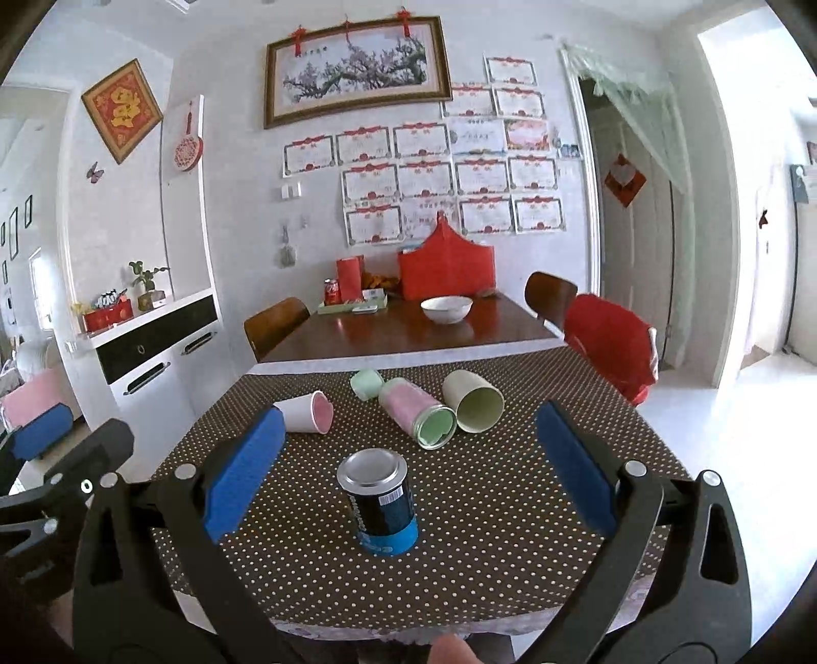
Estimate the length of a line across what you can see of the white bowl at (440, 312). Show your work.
True size ≈ 14.9 cm
Edge pixels: (423, 310), (470, 310)
Size in the image = 470 - 423 = 47 px
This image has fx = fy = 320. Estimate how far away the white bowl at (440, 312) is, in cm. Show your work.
Depth = focal length · true size / size in the image = 320 · 14.9 / 47 = 101.4 cm
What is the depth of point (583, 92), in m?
1.32
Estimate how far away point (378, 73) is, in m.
1.25
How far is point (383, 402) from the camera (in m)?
0.50
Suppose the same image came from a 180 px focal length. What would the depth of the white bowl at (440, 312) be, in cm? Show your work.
Depth = focal length · true size / size in the image = 180 · 14.9 / 47 = 57.1 cm
